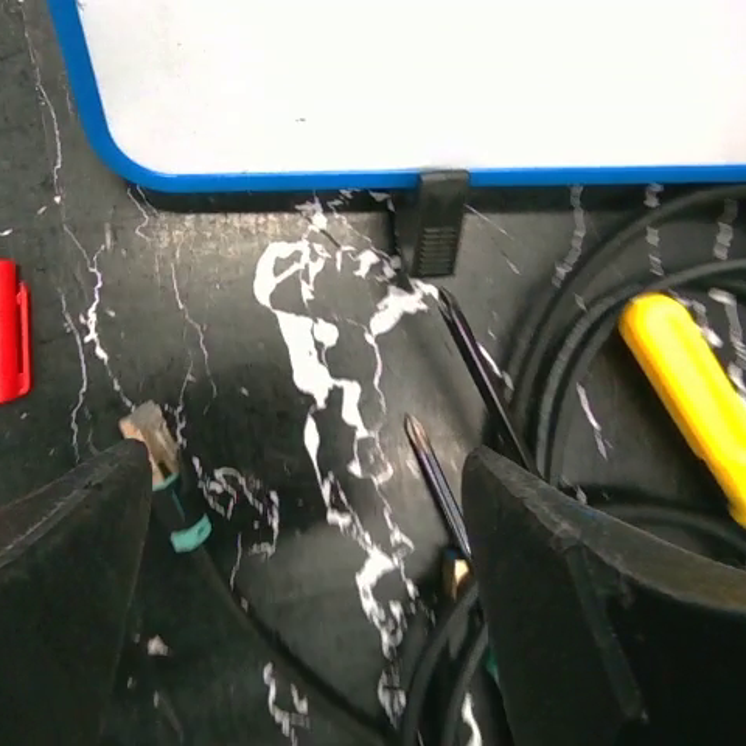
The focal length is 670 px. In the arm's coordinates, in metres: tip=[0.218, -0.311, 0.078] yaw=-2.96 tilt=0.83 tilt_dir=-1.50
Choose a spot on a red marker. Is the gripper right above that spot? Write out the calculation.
Red marker: pixel (3, 381)
Spot straight below the gripper: (281, 426)
Gap right in the image ≈ -0.080 m
Gap up in the image ≈ 0.015 m
Image right, in the arm's axes = (cos(yaw), sin(yaw)) = (cos(-2.96), sin(-2.96)) = (-0.984, -0.181)
Image up, in the arm's axes = (-sin(yaw), cos(yaw)) = (0.181, -0.984)
Move = gap right · image right + gap up · image up = -0.080 · (-0.984, -0.181) + 0.015 · (0.181, -0.984) = (0.081, 0.000) m
Goal = tip + move = (0.218, -0.311) + (0.081, 0.000) = (0.299, -0.311) m
Distance to move = √(0.081² + 0.000²) = 0.081 m
Lined up (within 0.02 m)? 0.081 ≥ 0.02, so no
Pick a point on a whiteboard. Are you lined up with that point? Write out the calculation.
Whiteboard: pixel (246, 94)
Spot straight below the gripper: (281, 426)
Gap right in the image ≈ -0.012 m
Gap up in the image ≈ 0.084 m
Image right, in the arm's axes = (cos(yaw), sin(yaw)) = (cos(-2.96), sin(-2.96)) = (-0.984, -0.181)
Image up, in the arm's axes = (-sin(yaw), cos(yaw)) = (0.181, -0.984)
Move = gap right · image right + gap up · image up = -0.012 · (-0.984, -0.181) + 0.084 · (0.181, -0.984) = (0.027, -0.080) m
Goal = tip + move = (0.218, -0.311) + (0.027, -0.080) = (0.245, -0.391) m
Distance to move = √(0.027² + (-0.080)²) = 0.084 m
Lined up (within 0.02 m)? 0.084 ≥ 0.02, so no
